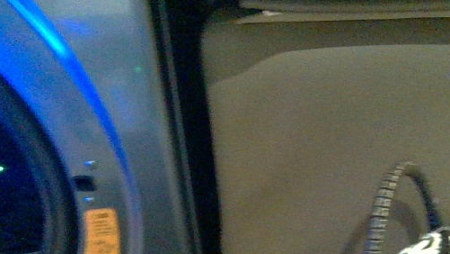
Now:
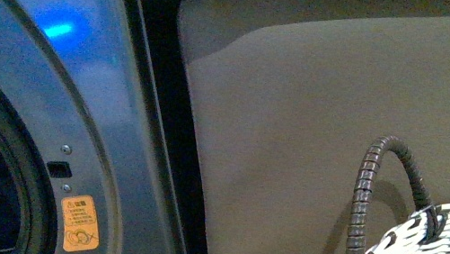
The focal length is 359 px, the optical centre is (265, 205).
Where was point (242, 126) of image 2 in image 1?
[261, 144]
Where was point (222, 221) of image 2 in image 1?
[238, 233]
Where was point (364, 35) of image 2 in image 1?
[383, 60]
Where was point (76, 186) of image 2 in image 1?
[99, 199]
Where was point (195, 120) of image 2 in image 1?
[215, 137]
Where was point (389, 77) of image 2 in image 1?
[406, 101]
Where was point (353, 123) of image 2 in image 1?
[369, 144]
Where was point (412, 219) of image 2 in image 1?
[426, 240]
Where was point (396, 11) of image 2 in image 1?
[415, 38]
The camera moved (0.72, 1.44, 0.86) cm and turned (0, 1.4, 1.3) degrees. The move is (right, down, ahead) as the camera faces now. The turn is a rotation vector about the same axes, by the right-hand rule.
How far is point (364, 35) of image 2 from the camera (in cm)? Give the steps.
In image 1: (383, 60)
Lens distortion: small
With the camera's turn undone = (383, 60) rotated by (0, -1.4, -1.3) degrees = (370, 59)
Shift in y = 59 - 35 = 24 px
Pixels from centre = 59 - 205 = -146 px
Depth = (focal length * move down - pixels from centre * move ahead) / shift = (359 * 1.44 - (-146) * 0.86) / 24 = (516.96 - (-125.56)) / 24 = 642.52 / 24 = 26.8 cm
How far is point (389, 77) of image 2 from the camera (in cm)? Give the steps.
In image 1: (406, 101)
Lens distortion: small
With the camera's turn undone = (406, 101) rotated by (0, -1.4, -1.3) degrees = (394, 99)
Shift in y = 99 - 77 = 22 px
Pixels from centre = 99 - 205 = -106 px
Depth = (focal length * move down - pixels from centre * move ahead) / shift = (359 * 1.44 - (-106) * 0.86) / 22 = (516.96 - (-91.16)) / 22 = 608.12 / 22 = 27.6 cm
